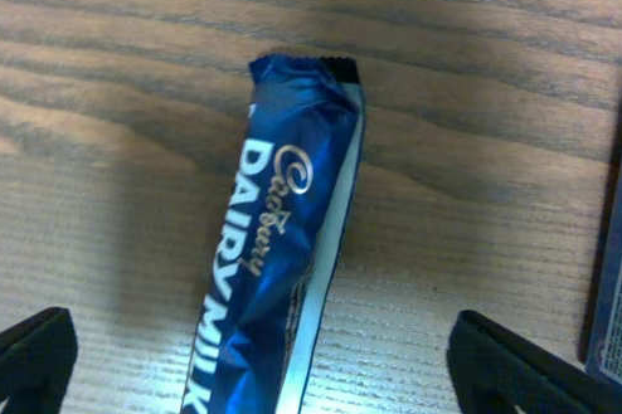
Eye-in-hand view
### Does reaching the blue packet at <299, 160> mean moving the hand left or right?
right

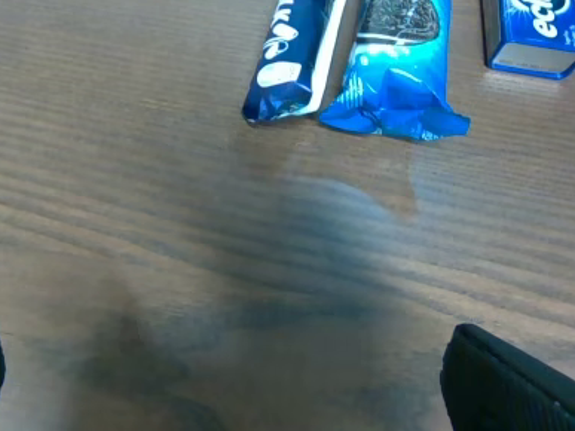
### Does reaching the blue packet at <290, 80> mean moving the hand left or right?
right

